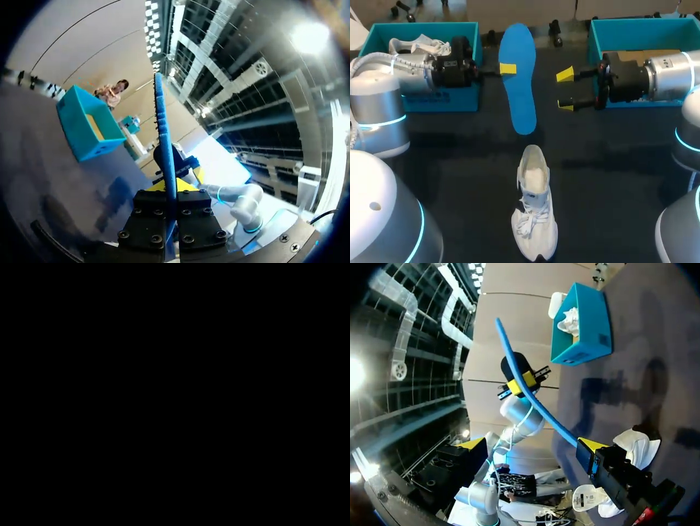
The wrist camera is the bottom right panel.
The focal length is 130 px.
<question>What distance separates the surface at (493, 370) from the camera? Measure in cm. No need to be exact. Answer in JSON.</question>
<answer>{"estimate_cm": 167}</answer>
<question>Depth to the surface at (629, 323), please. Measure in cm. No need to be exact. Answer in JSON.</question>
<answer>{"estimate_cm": 24}</answer>
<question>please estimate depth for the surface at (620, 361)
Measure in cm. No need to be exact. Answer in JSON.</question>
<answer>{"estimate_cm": 30}</answer>
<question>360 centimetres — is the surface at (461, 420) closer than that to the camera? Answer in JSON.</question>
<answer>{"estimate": false}</answer>
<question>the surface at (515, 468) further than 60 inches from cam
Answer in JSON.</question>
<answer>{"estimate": true}</answer>
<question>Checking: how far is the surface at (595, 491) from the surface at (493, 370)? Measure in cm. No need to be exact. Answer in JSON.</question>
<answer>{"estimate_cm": 169}</answer>
